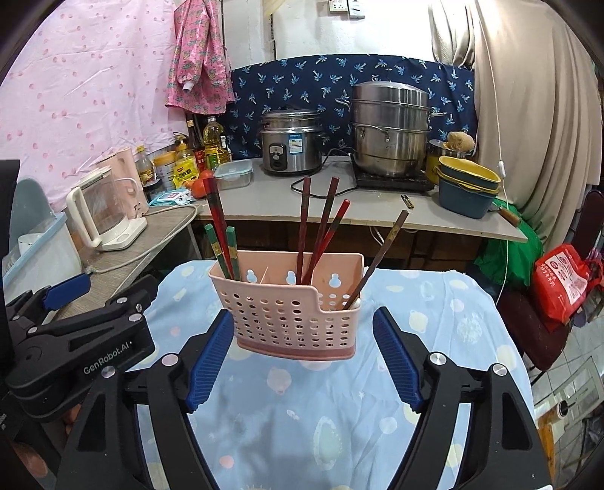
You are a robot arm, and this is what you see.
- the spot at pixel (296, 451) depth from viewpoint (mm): 208
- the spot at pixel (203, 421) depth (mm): 237
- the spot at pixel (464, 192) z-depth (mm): 546
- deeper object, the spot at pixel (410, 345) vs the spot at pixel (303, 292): spot at pixel (303, 292)
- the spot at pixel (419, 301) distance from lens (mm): 369
